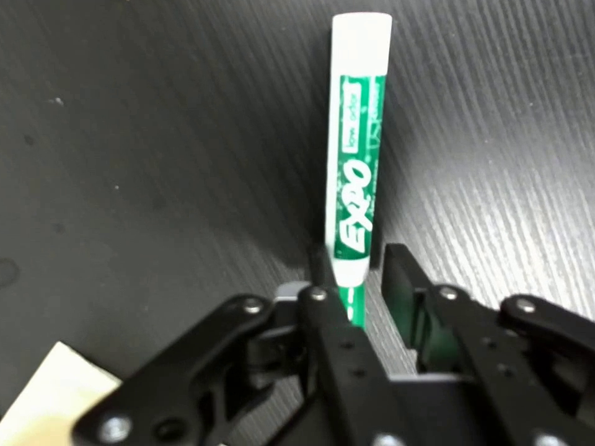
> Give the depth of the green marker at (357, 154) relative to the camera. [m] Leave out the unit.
0.149
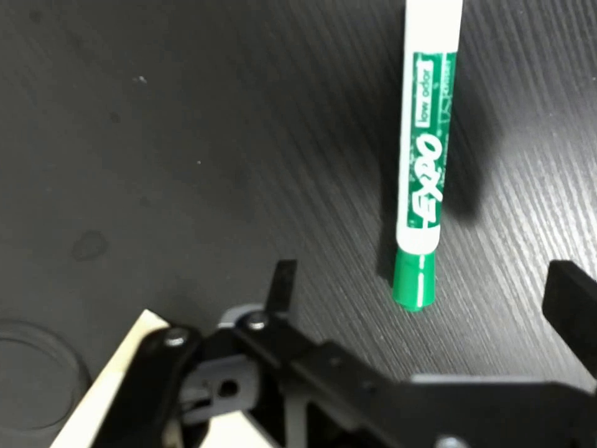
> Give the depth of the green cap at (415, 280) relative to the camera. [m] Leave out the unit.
0.175
